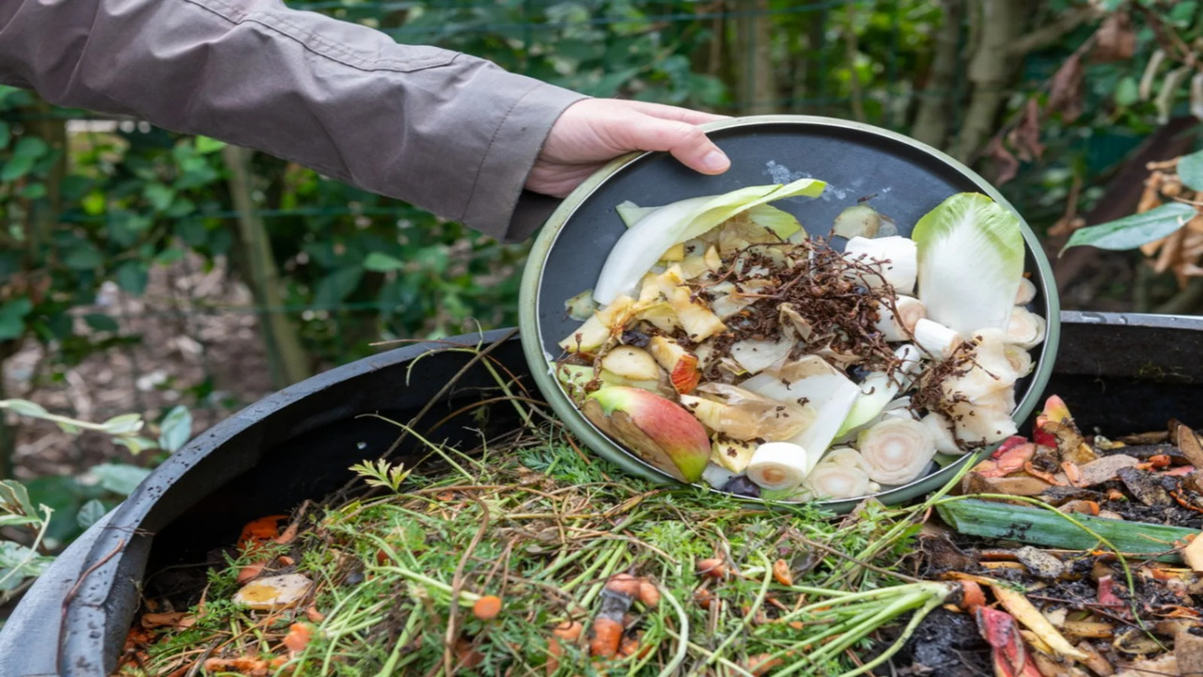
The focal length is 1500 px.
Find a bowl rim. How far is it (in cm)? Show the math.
Location: (726, 124)
Edges: (519, 312), (1057, 312)
Apparent size = 1057 − 519 = 538 px
Actual size ≈ 26.4 cm
Distance = focal length × actual size ÷ apparent size = 1500 × 26.4 ÷ 538 = 73.6 cm
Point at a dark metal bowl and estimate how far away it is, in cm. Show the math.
Location: (755, 164)
Edges: (528, 265), (1009, 207)
Apparent size = √((1009 − 528)² + (265 − 207)²) = 484 px
Actual size ≈ 24.6 cm
Distance = focal length × actual size ÷ apparent size = 1500 × 24.6 ÷ 484 = 76.2 cm
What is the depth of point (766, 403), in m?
0.723
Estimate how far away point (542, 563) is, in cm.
64.5
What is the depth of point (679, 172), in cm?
76.1
